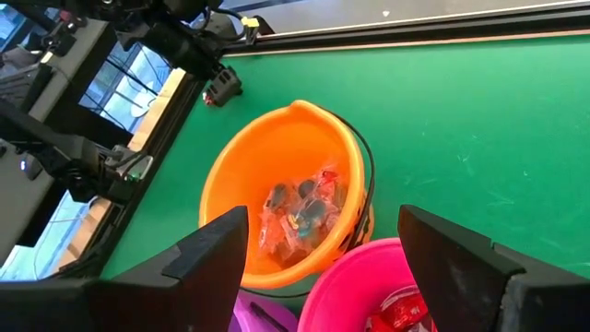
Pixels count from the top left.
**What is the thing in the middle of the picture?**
An orange bucket

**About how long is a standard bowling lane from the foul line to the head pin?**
It is 60 feet, or about 18.3 metres, long.

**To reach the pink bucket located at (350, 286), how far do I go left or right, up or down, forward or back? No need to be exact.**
1in right, 5in down and 4in forward

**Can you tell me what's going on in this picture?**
An open black gripper hovers over a green surface holding an orange bucket of small wrapped items and a pink container with red packets, with black robotic equipment at the upper left.

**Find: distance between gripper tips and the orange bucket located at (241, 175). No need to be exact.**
9in

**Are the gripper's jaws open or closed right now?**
Open

